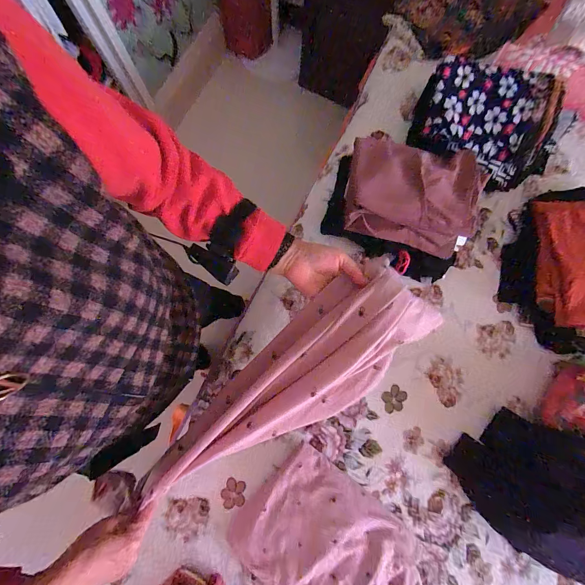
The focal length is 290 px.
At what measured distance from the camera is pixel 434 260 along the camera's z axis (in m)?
0.684

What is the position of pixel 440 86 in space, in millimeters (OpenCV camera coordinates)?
(322, -452, 652)

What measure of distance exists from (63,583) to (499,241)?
0.961m

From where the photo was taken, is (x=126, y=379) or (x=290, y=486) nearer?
(x=126, y=379)

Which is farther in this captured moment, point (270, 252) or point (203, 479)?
point (203, 479)

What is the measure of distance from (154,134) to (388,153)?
52.3cm

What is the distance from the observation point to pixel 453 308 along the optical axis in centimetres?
72.0

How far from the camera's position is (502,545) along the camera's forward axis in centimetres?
60.4

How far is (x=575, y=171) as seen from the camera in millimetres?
775

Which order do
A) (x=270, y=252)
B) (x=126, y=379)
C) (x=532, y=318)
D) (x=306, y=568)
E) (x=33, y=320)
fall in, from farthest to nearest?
(x=532, y=318) > (x=306, y=568) > (x=270, y=252) > (x=126, y=379) > (x=33, y=320)

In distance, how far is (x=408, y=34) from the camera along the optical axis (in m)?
0.813

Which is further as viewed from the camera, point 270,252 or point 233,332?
point 233,332

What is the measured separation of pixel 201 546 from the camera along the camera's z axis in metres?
0.581

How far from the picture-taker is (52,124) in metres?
0.154

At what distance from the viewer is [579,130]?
772 mm

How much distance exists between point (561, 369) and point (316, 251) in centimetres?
66.0

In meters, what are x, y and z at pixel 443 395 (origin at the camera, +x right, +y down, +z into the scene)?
(0.334, 0.229, 0.667)

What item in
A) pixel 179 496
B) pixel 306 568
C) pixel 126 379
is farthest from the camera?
pixel 179 496

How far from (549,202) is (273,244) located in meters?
0.718

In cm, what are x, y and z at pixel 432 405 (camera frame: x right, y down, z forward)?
(30.7, 25.0, 66.0)

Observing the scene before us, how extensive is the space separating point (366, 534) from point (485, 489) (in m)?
0.257

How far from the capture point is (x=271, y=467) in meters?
0.607

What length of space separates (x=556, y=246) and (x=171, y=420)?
3.272 feet
